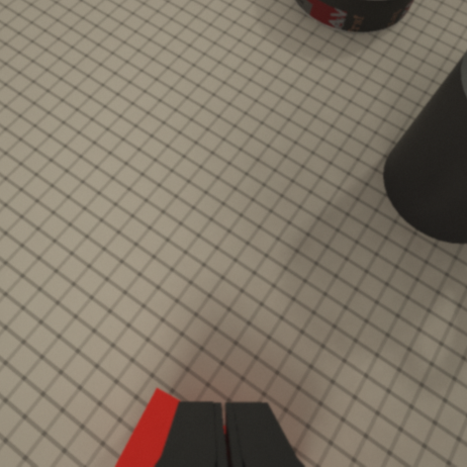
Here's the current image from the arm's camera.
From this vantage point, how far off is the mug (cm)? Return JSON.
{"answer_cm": 19.6}
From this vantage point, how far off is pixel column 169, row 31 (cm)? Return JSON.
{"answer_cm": 30.3}
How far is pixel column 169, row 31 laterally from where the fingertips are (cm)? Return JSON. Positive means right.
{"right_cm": -2.8}
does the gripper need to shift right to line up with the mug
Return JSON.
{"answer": true}
